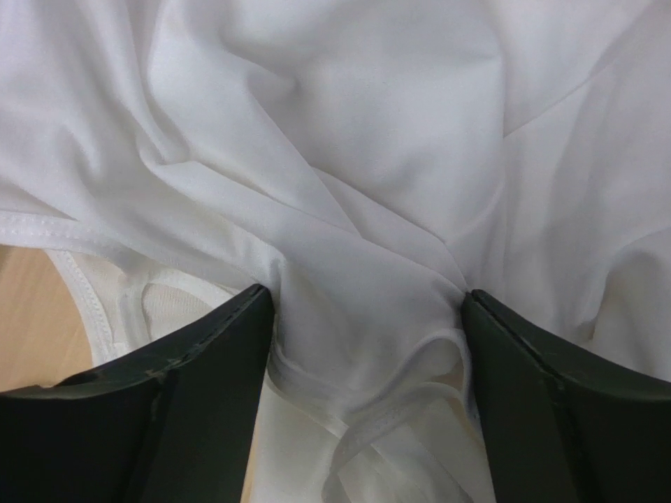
nearer of the point at 602,454 and the point at 355,470: The point at 602,454
the point at 49,30 or the point at 63,272 nearer camera: The point at 49,30
the point at 108,209 camera distance: 0.130 metres
the point at 265,245 depth from viewpoint: 0.128 metres
